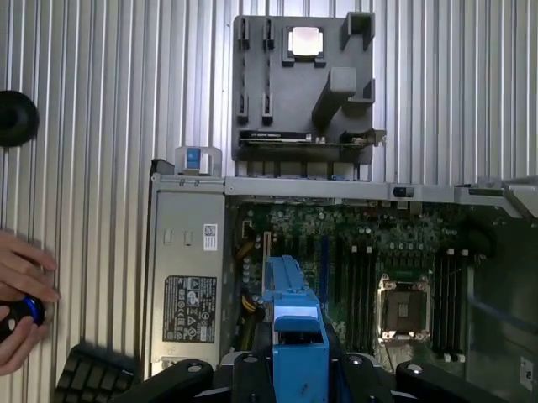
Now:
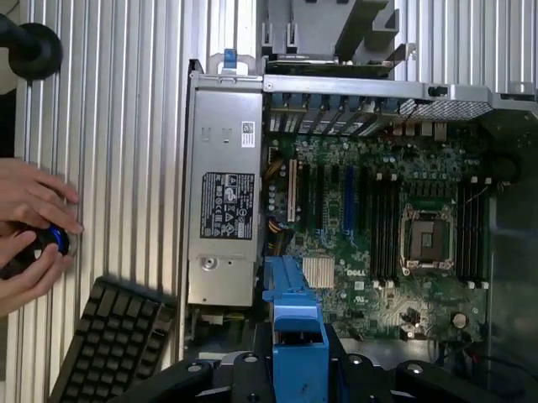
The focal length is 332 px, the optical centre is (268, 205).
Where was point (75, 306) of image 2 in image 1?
[51, 374]
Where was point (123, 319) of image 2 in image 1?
[98, 393]
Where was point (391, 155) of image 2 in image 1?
[367, 225]
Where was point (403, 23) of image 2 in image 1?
[382, 89]
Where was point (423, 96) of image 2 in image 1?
[388, 197]
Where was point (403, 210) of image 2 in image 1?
[379, 280]
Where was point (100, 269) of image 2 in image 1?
[76, 338]
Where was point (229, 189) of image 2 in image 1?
[191, 292]
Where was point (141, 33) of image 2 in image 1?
[117, 99]
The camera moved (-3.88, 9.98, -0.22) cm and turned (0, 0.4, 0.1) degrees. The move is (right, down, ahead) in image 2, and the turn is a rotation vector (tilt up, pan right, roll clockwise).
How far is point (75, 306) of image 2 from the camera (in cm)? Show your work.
In image 1: (51, 374)
Lens distortion: small
With the camera's turn undone = (51, 374) rotated by (0, -0.4, -0.1) degrees = (48, 375)
Parallax in y = 375 − 306 = 69 px
Pixels from centre = 375 − 205 = 170 px
Depth = (focal length × move down − pixels from centre × move ahead) / parallax = (332 × 9.98 − 170 × (-0.22)) / 69 = (3313.36 − (-37.4)) / 69 = 3350.76 / 69 = 48.6 cm
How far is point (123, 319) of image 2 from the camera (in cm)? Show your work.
In image 1: (98, 393)
Lens distortion: small
With the camera's turn undone = (98, 393) rotated by (0, -0.4, -0.1) degrees = (95, 394)
Parallax in y = 394 − 319 = 75 px
Pixels from centre = 394 − 205 = 189 px
Depth = (focal length × move down − pixels from centre × move ahead) / parallax = (332 × 9.98 − 189 × (-0.22)) / 75 = (3313.36 − (-41.58)) / 75 = 3354.94 / 75 = 44.7 cm
